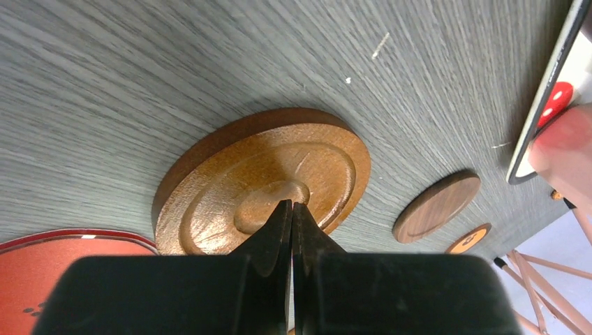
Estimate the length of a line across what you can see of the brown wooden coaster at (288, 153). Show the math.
True size ≈ 10.0 cm
Opposite edges: (154, 201), (369, 157)
Size in pixels = √((369 − 154)² + (201 − 157)²) = 219 px
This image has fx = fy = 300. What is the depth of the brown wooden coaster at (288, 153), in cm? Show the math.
Distance from the camera = focal length × true size / size in pixels = 300 × 10.0 / 219 = 13.7 cm
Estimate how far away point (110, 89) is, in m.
0.09
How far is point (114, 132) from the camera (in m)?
0.10
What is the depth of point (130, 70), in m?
0.09
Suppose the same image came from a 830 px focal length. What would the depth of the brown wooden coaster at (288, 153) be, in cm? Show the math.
Distance from the camera = focal length × true size / size in pixels = 830 × 10.0 / 219 = 37.9 cm
